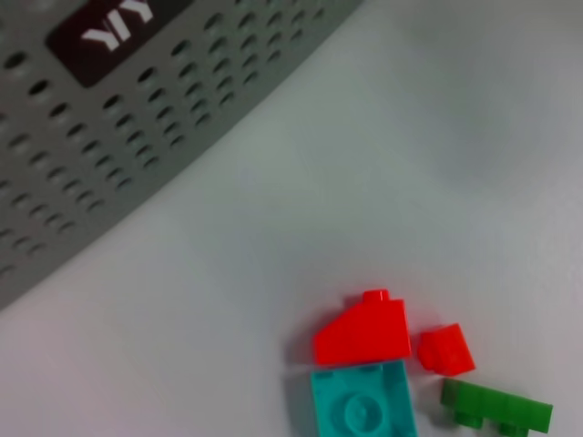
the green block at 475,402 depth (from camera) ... 0.184m.
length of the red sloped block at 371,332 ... 0.030m.
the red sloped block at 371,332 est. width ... 0.019m.
